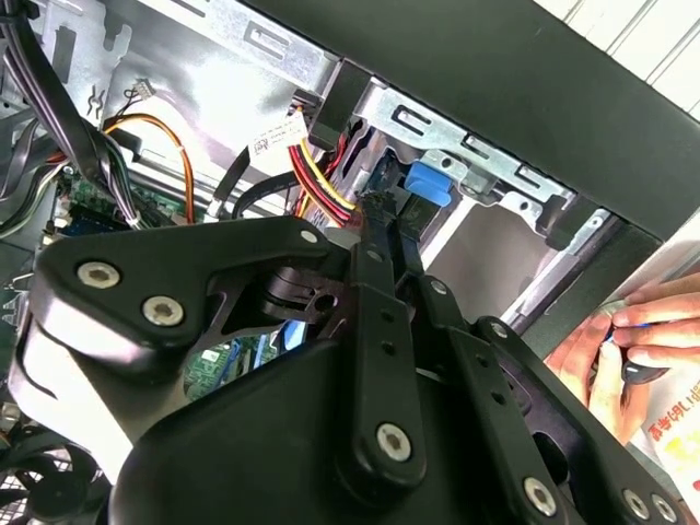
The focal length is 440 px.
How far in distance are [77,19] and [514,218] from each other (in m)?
0.234

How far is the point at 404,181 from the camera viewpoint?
160 millimetres

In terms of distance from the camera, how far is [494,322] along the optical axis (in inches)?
4.79

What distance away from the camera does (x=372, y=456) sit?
5.9 cm

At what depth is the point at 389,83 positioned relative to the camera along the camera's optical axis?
123mm

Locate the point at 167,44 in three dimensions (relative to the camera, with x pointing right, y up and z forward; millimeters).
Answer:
(-111, 133, 265)

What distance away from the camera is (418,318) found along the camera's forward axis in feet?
0.386

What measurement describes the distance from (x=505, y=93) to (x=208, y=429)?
116 millimetres

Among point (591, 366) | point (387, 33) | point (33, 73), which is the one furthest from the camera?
point (591, 366)

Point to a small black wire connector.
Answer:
(352,219)

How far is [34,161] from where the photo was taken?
24.4cm

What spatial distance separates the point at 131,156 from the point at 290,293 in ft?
0.785

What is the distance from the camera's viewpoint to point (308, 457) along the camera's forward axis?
0.063 meters

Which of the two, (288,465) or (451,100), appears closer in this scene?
(288,465)

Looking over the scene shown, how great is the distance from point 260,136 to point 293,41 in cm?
5.5

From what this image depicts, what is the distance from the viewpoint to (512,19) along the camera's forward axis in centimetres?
11.4

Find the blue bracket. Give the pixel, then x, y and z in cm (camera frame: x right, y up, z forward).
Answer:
(428, 185), at (2.8, 2.6, 15.0)

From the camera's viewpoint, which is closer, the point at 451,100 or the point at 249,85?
the point at 451,100

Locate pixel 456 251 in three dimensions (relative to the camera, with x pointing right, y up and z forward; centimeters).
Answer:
(6.8, 0.6, 27.3)
